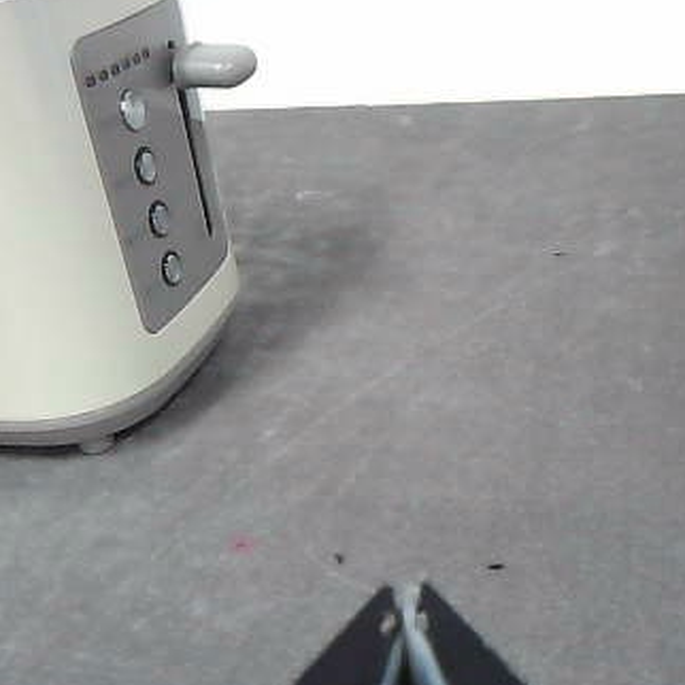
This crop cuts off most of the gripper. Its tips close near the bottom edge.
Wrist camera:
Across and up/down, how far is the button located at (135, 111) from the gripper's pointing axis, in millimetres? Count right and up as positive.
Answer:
[-98, 52]
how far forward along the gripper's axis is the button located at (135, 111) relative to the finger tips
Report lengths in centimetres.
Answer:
26.1
